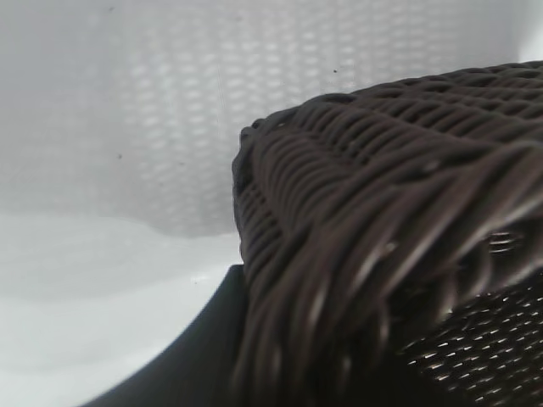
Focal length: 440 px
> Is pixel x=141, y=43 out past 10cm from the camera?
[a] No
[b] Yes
b
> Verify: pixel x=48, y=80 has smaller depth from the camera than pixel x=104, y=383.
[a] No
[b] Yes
b
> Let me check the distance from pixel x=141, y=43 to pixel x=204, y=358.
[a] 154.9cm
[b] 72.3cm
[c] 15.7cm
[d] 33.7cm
c
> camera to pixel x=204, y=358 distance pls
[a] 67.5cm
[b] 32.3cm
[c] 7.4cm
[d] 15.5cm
c
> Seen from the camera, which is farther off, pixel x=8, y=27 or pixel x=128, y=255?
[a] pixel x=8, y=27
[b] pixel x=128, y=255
b
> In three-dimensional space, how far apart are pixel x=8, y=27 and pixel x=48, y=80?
2.4cm
